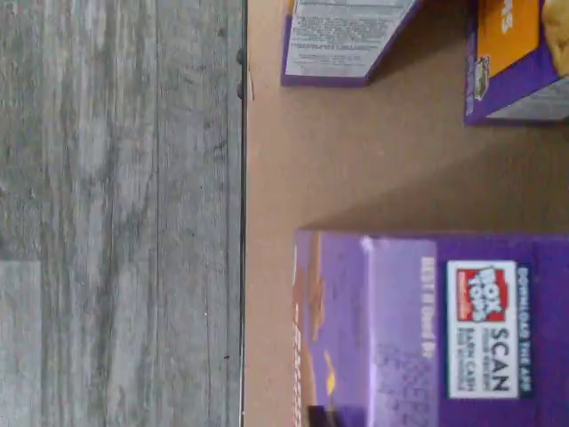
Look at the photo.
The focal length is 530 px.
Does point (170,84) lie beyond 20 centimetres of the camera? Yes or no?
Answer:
Yes
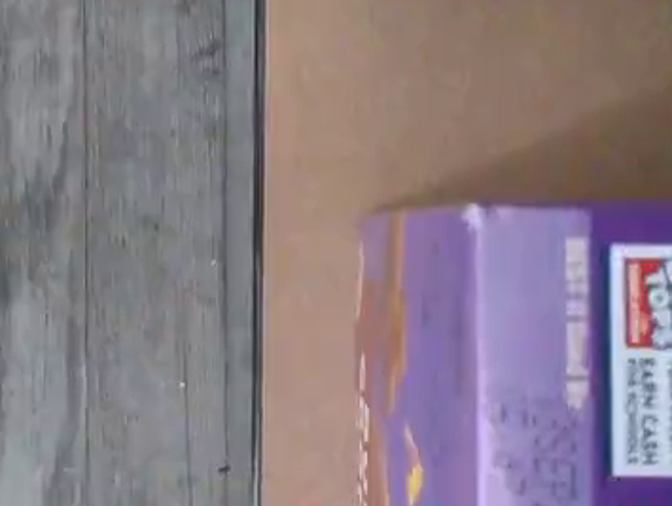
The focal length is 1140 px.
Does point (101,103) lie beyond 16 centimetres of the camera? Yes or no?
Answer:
Yes
